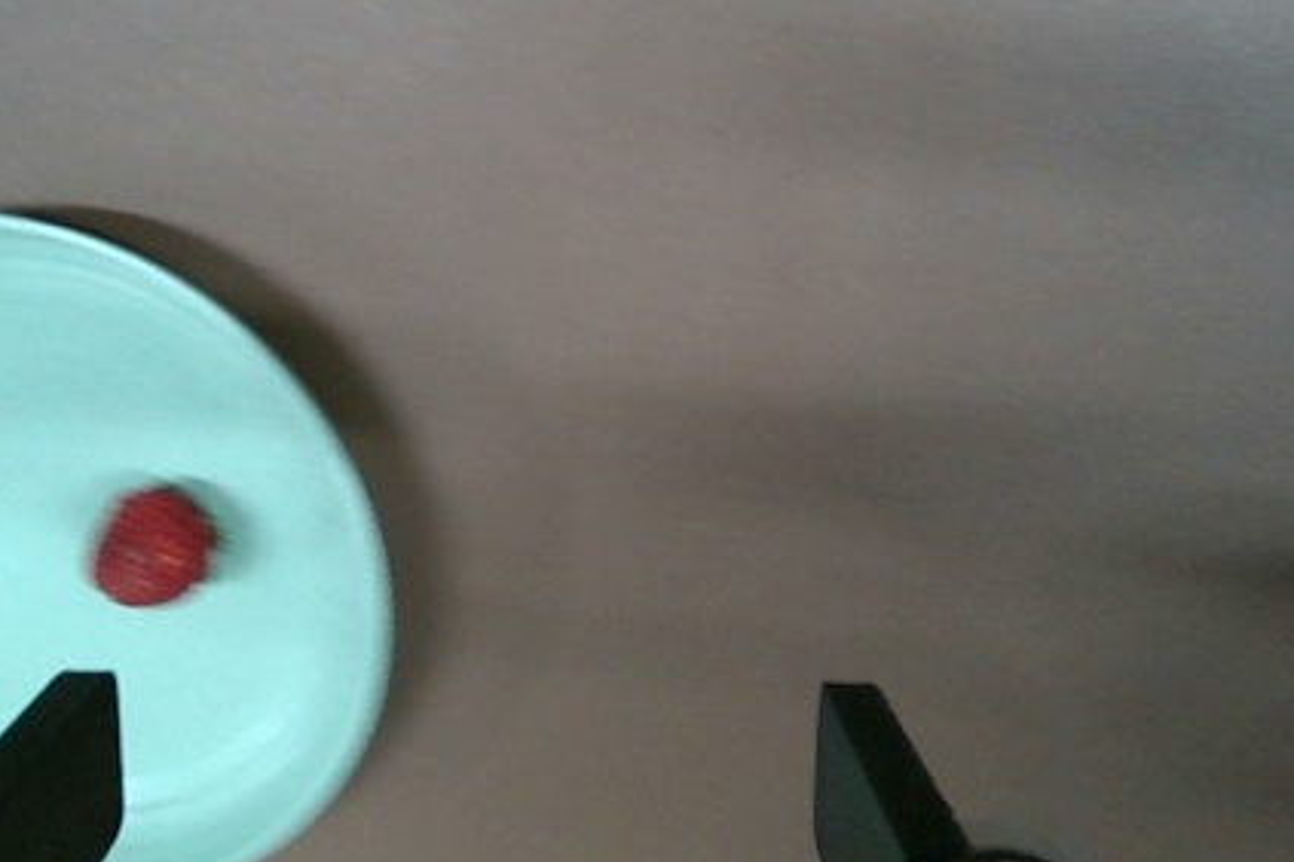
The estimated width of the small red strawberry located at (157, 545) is 3.1 centimeters.
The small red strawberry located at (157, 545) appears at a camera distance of 29.9 centimeters.
